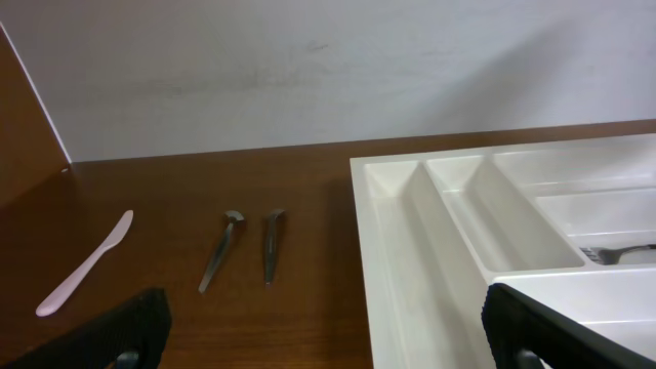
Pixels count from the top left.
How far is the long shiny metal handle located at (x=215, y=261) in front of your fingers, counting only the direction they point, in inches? approximately 8.7 in
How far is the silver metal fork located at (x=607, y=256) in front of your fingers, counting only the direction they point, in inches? approximately 7.4 in
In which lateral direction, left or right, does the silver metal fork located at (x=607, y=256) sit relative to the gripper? right
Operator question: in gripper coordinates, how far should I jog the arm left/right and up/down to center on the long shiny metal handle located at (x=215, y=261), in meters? 0.125 m left and 0.164 m down
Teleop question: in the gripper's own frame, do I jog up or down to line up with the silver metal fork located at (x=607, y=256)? down
